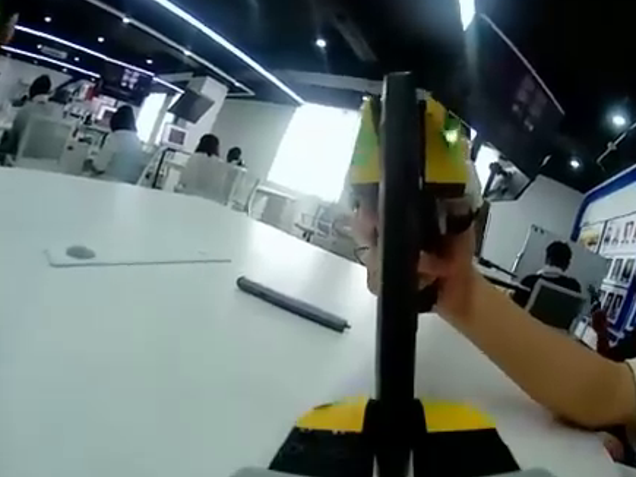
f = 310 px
How far is the black laser pointer at pixel (293, 306) from me, looking through this camera (cm)? Roughly is fine. -> It's 36 cm away.
The surface at (136, 315) and the surface at (398, 147): which of them is farther from the lens? -> The surface at (136, 315) is the more distant one.
quick q: the surface at (407, 32) farther from cam than the thin black remote at pixel (396, 316)? (yes/no) -> yes
Estimate the distance from the camera to the surface at (174, 135). Report lengths in cm. Roughly is fine. -> The surface at (174, 135) sits about 324 cm away.
If I'm looking through this camera, how far away is the surface at (193, 337) (cm)? Roughly is fine. -> About 24 cm from the camera.
What depth would a depth sensor at the camera report for the surface at (513, 327) (cm)? Roughly is fine. -> Around 23 cm.
Could you estimate how far the surface at (211, 253) is from the camera (cm)? Roughly is fine. -> It's 48 cm away.
